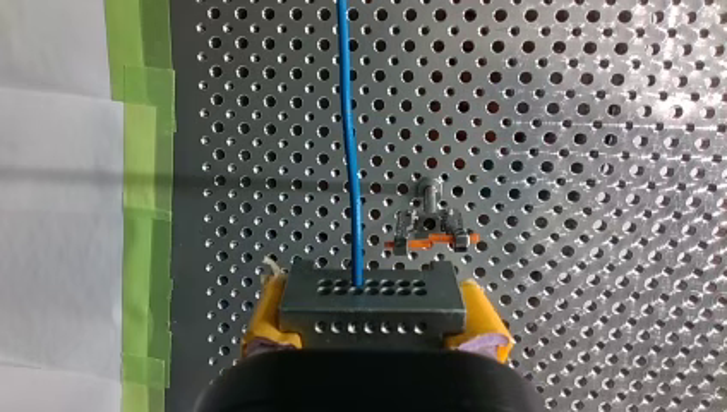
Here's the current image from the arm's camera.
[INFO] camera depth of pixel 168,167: 39.8 cm
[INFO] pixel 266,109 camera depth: 38.0 cm
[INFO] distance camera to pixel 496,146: 36.5 cm
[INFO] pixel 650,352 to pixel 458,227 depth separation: 15.3 cm
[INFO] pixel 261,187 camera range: 39.2 cm
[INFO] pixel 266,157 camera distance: 38.9 cm
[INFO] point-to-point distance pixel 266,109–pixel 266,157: 3.5 cm
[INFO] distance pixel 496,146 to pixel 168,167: 24.6 cm
